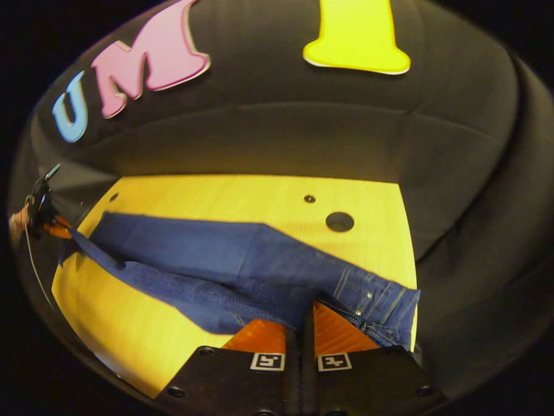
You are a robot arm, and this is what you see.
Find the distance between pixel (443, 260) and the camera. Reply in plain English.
From the look of it, pixel (443, 260) is 44.1cm from the camera.

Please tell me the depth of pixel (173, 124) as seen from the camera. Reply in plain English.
The distance from the camera to pixel (173, 124) is 33.6cm.

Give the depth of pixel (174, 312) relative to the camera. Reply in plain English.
Seen from the camera, pixel (174, 312) lies at a depth of 23.4cm.

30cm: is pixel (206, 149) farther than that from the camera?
Yep.

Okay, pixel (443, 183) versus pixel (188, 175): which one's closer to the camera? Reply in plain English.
Of pixel (443, 183) and pixel (188, 175), the camera is closer to pixel (443, 183).

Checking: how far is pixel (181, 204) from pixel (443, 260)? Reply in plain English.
Pixel (181, 204) and pixel (443, 260) are 78.7cm apart.

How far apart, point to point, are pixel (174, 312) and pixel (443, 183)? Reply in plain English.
In the real scene, pixel (174, 312) and pixel (443, 183) are separated by 63.0cm, point to point.

